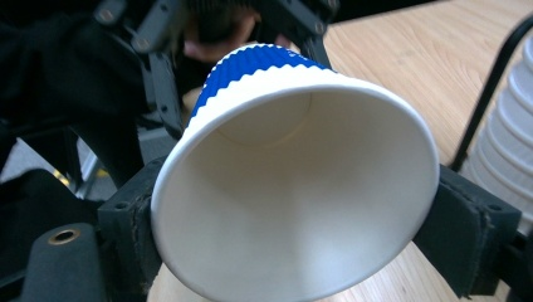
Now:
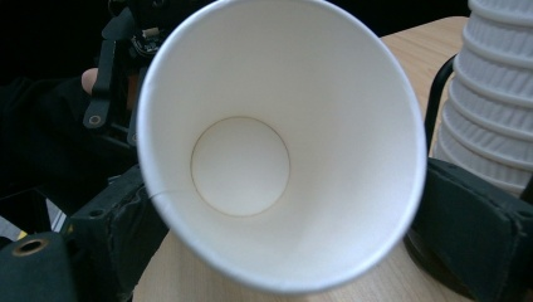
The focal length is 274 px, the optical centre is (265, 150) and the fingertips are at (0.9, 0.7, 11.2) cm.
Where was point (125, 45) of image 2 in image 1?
out of view
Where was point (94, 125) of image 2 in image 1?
[142, 49]
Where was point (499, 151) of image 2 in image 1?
out of view
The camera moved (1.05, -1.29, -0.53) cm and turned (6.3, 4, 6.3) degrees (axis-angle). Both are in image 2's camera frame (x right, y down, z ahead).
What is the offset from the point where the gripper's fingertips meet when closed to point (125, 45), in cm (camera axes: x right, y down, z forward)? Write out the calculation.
Match in image 1: out of view, so can't triangulate
Depth ≈ 15.1 cm
Right of the camera = (x − centre x) × depth / focal length = (125 − 265) × 15.1 / 274 = -7.7 cm
Down from the camera = (y − centre y) × depth / focal length = (45 − 150) × 15.1 / 274 = -5.8 cm
Offset = (right, down, depth) − fingertips = (-7.7, -5.8, 15.1) − (0.9, 0.7, 11.2) = (-8.6, -6.5, 3.9) cm
Between the fingers? no
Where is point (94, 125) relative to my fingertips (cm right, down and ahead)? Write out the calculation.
Match in image 1: (142, 49)
Lens distortion: small
Without the rotation = (142, 49) rotated by (-6.3, -4, -6.3) degrees = (114, 94)
Shift in y = 94 − 125 = -31 px
Pixels from centre = 94 − 150 = -56 px
Depth = (focal length × move down − pixels from centre × move ahead) / shift = (274 × (-1.29) − (-56) × (-0.53)) / (-31) = (-353.46 − 29.68) / (-31) = -383.14 / (-31) = 12.4 cm
Right of the camera = (x − centre x) × depth / focal length = (94 − 265) × 12.4 / 274 = -7.7 cm
Down from the camera = (y − centre y) × depth / focal length = (125 − 150) × 12.4 / 274 = -1.1 cm
Offset = (right, down, depth) − fingertips = (-7.7, -1.1, 12.4) − (0.9, 0.7, 11.2) = (-8.6, -1.8, 1.2) cm
Between the fingers? no
